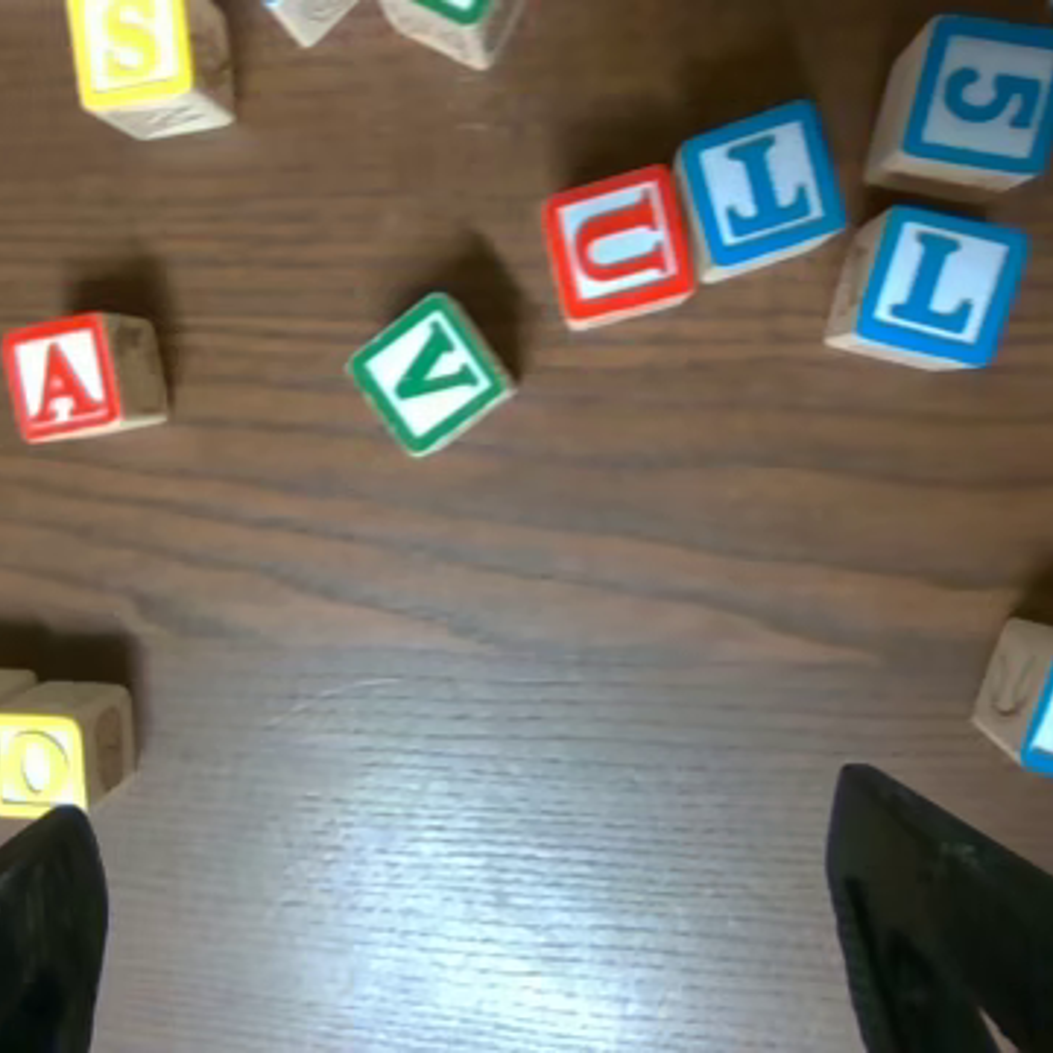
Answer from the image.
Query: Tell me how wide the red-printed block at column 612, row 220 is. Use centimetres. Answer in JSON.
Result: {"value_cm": 3.1}
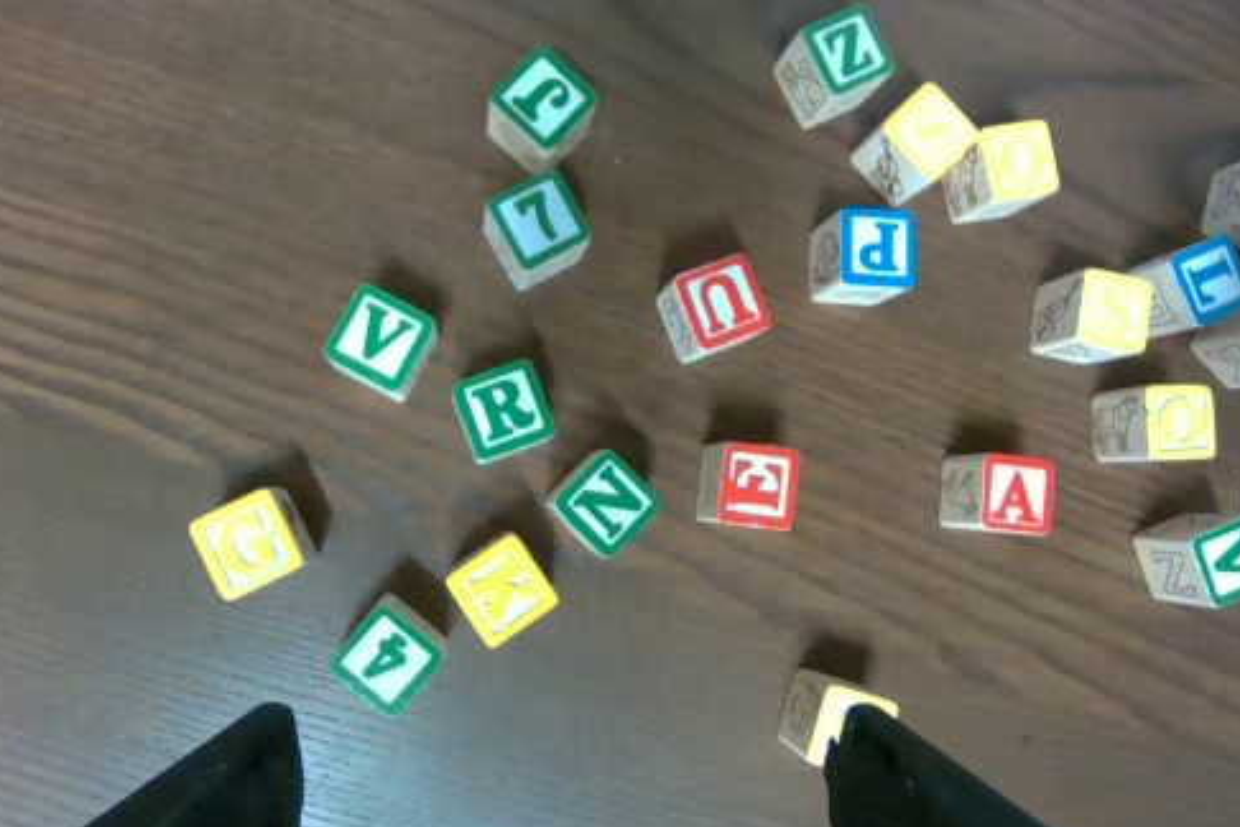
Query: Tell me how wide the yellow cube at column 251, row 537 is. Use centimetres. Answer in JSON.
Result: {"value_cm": 3.4}
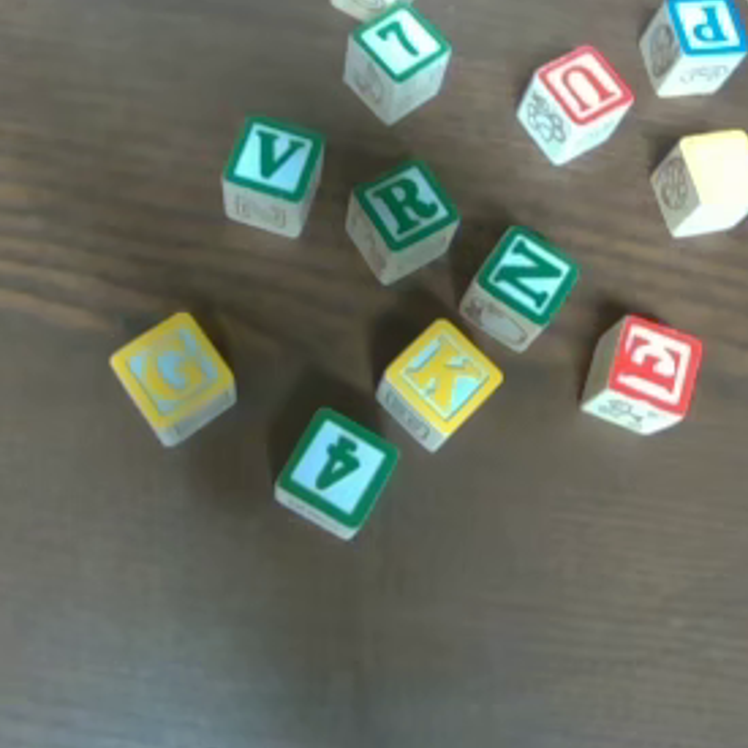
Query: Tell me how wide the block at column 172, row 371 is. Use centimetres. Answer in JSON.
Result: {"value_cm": 3.0}
